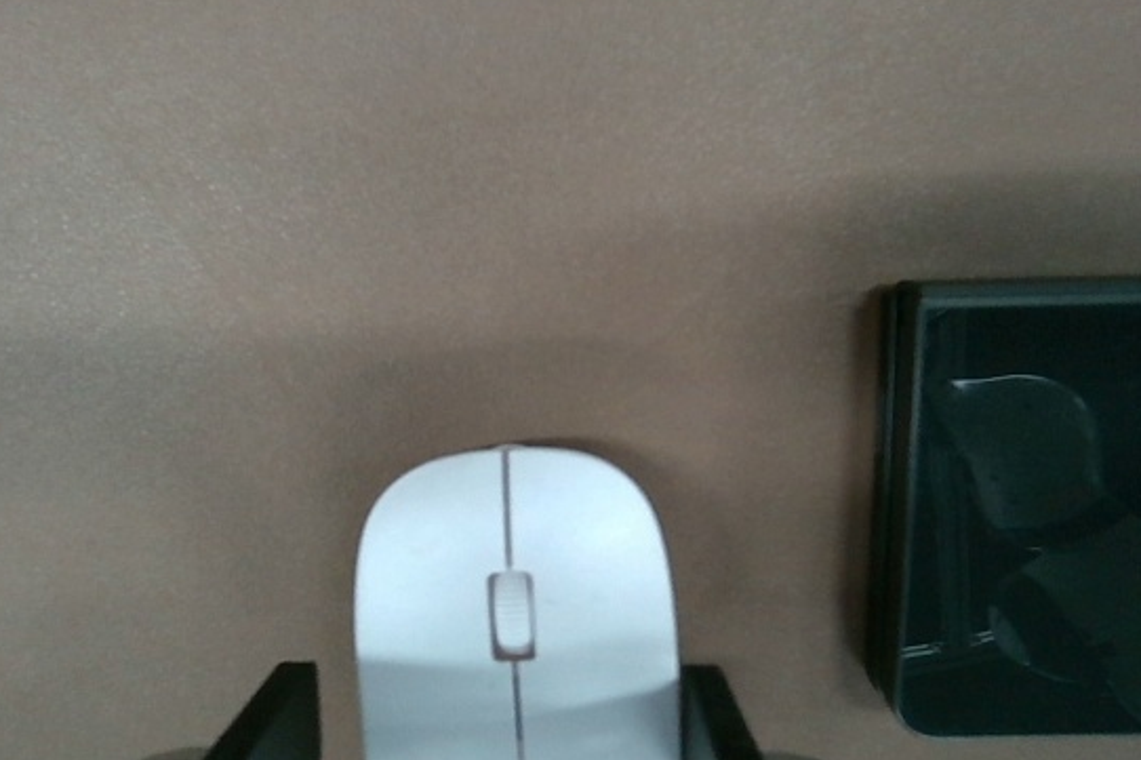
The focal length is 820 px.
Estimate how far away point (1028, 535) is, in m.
0.142
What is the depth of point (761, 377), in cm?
15.0
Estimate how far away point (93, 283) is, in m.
0.149
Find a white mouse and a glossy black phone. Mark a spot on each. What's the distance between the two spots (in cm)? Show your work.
White mouse: at (518, 666), depth ≈ 14.5 cm
Glossy black phone: at (1049, 506), depth ≈ 14.1 cm
Offset in the image plane ≈ 9.7 cm
Depth offset = 14.5 - 14.1 = 0.4 cm
Distance = sqrt(offset in the image plane^2 + depth offset^2) = sqrt(9.7^2 + 0.4^2) = 9.7 cm
